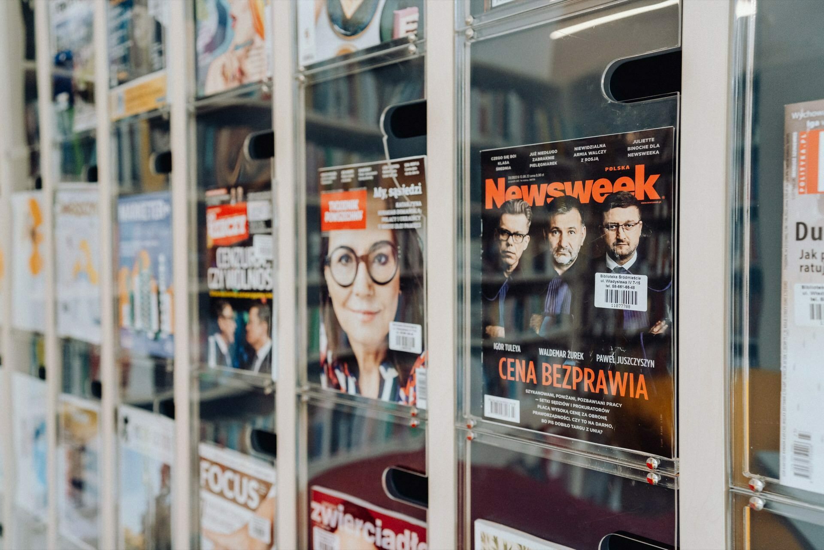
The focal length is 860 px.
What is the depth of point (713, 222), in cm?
72.3
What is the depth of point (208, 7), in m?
1.176
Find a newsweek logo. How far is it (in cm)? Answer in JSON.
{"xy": [572, 189], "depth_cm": 80.3}
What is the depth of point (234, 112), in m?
1.139
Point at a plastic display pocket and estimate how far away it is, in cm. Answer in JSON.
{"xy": [343, 146], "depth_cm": 100.1}
